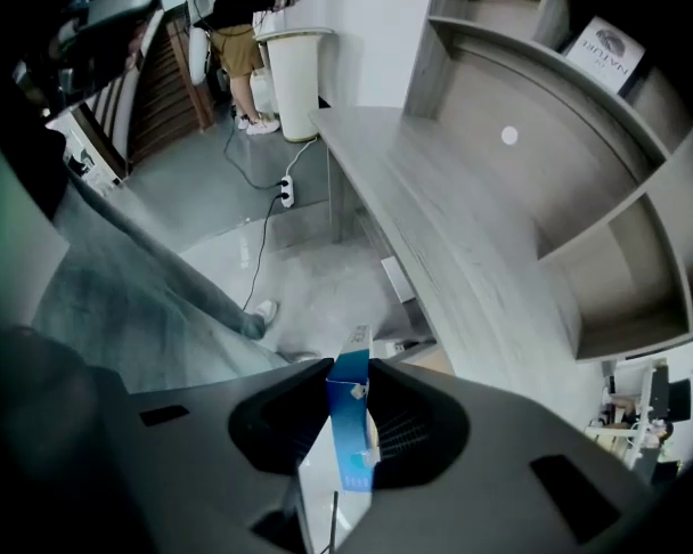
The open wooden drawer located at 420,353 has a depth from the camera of 0.27 m.
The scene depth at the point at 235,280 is 0.93 m.
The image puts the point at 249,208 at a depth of 0.81 m.
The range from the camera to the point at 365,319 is 0.89 m.
